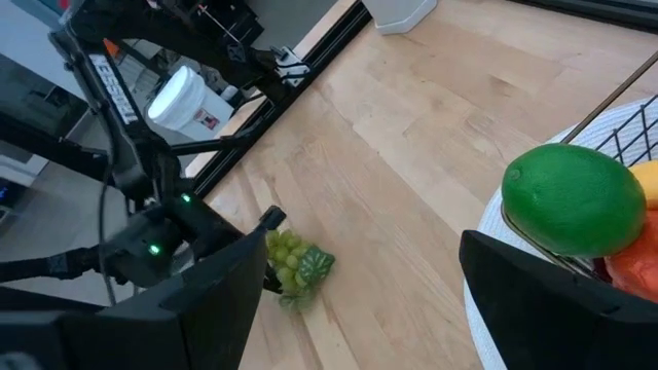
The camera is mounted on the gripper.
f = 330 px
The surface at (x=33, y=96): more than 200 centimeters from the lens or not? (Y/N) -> Y
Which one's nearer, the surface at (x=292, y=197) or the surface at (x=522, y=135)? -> Should be the surface at (x=522, y=135).
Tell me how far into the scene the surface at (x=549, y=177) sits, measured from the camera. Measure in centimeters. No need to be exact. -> About 19 centimeters from the camera.
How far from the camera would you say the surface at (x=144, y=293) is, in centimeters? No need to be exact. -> Estimated at 7 centimeters.
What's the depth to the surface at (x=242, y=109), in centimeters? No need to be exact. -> Close to 88 centimeters.
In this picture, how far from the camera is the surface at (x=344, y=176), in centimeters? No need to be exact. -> It's about 54 centimeters away.
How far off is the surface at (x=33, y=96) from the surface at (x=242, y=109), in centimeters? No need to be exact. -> About 596 centimeters, straight-line.
